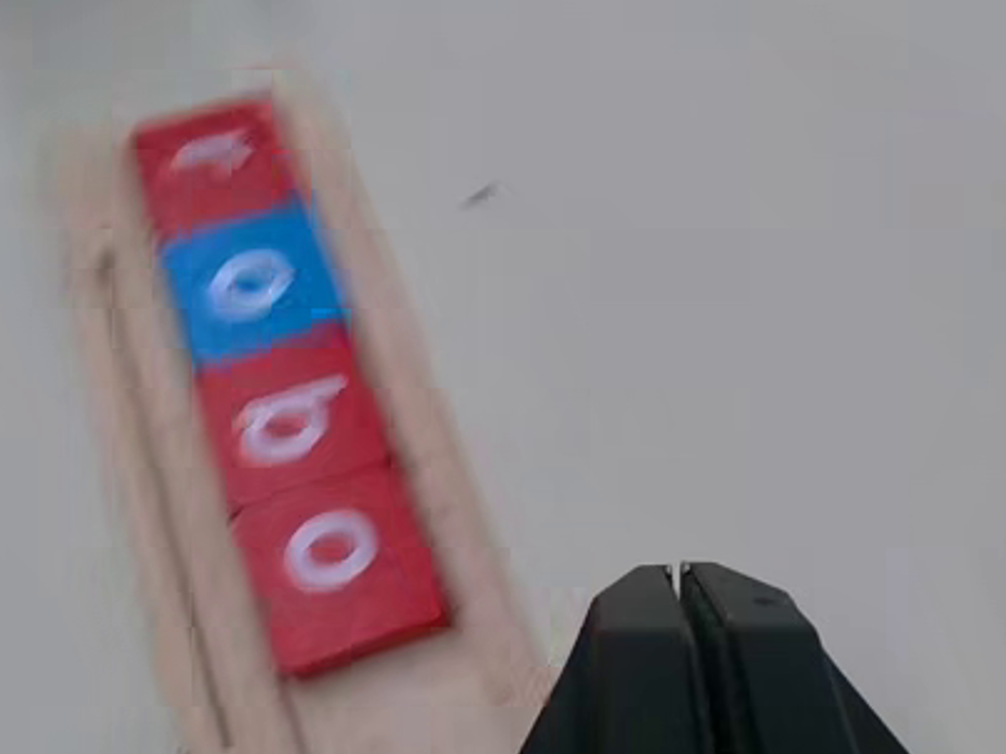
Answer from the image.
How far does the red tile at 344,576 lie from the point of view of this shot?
0.182 meters
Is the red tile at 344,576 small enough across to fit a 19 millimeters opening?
nope
